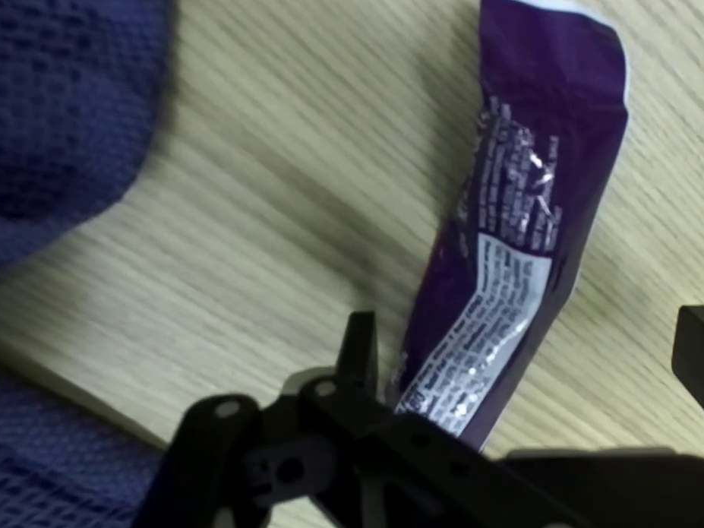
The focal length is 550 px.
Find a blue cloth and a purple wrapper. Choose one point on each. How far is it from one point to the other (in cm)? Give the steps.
Blue cloth: pixel (37, 106), depth ≈ 12.4 cm
Purple wrapper: pixel (516, 220), depth ≈ 13.2 cm
Difference across the image ≈ 11.1 cm
Depth difference = 13.2 − 12.4 = 0.8 cm
Total distance = √(difference across the image² + depth difference²) = √(11.1² + 0.8²) = 11.1 cm
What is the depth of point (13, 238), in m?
0.12
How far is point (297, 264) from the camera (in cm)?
15.8
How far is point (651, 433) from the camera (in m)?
0.21
